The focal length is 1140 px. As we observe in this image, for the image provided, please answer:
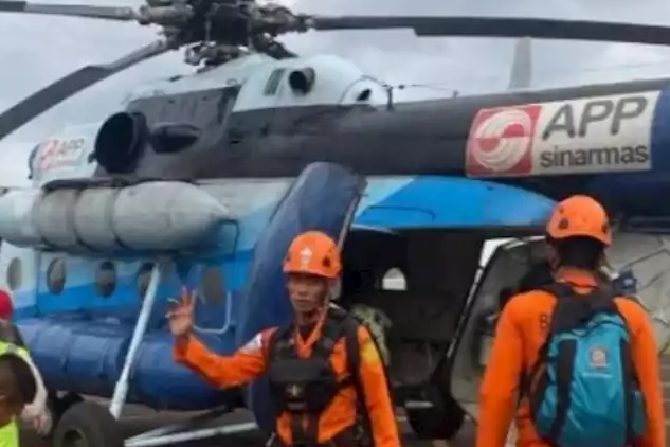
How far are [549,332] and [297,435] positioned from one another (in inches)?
51.4

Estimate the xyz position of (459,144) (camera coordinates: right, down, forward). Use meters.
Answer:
(1.10, -0.70, 10.00)

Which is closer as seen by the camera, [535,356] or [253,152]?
[535,356]

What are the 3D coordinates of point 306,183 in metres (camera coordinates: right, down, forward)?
(-0.22, -0.31, 8.90)

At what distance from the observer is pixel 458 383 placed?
10.3m

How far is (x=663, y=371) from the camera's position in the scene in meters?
25.2

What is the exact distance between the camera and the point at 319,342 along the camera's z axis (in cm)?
503

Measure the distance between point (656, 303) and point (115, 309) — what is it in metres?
5.08

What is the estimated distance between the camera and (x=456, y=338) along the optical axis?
10.1 meters

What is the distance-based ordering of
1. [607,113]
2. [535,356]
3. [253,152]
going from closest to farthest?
1. [535,356]
2. [607,113]
3. [253,152]

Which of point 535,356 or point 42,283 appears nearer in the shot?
point 535,356

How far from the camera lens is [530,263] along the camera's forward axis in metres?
9.83

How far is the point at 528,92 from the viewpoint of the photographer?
9.89 meters

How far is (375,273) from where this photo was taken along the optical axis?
1119 centimetres

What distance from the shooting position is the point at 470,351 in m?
10.1

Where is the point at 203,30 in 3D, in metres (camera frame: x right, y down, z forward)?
(-1.32, -1.95, 11.56)

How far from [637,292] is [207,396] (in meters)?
3.73

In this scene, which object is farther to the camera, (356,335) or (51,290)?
(51,290)

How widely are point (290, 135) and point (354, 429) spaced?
6004 mm

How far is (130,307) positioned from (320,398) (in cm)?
623

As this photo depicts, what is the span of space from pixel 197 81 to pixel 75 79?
1198mm

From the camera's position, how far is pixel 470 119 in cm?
1004

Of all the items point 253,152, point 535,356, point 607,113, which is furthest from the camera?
point 253,152
